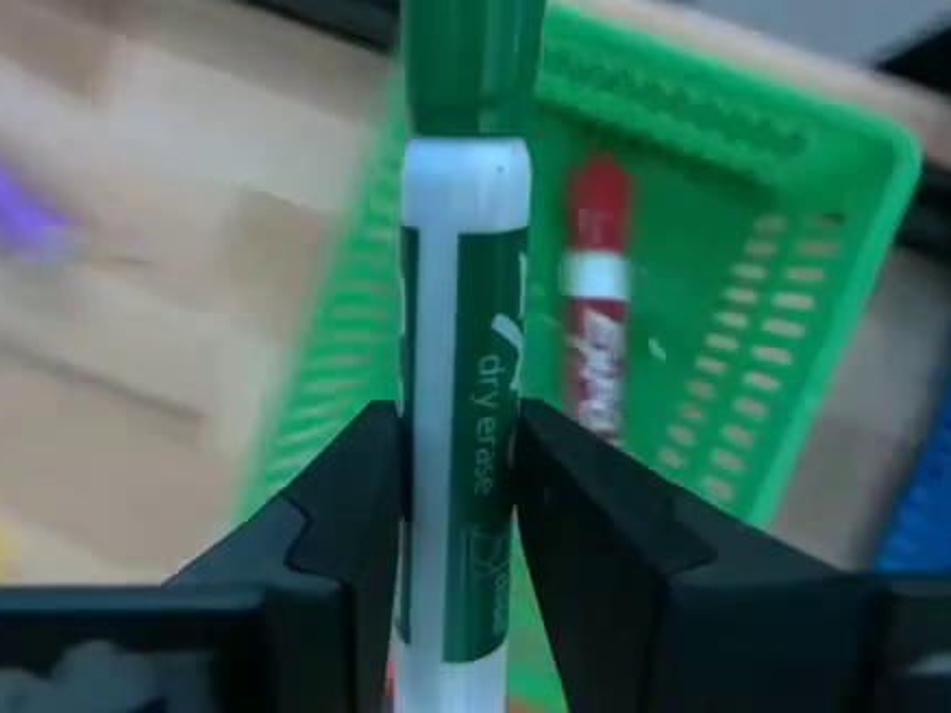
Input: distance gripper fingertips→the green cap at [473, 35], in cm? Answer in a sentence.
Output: It's 5.9 cm.
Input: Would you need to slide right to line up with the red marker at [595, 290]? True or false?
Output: true
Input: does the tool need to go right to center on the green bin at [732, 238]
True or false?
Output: true
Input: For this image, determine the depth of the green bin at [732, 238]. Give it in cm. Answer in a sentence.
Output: Its depth is about 20.3 cm.
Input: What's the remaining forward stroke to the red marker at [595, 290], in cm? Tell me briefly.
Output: 8.8 cm.
